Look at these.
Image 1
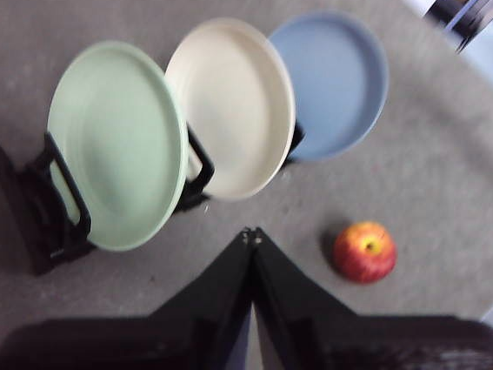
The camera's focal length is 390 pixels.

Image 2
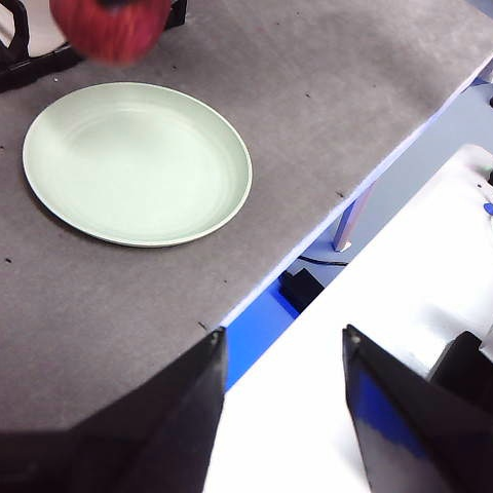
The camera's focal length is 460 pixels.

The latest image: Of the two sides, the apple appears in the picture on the left.
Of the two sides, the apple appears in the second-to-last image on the right.
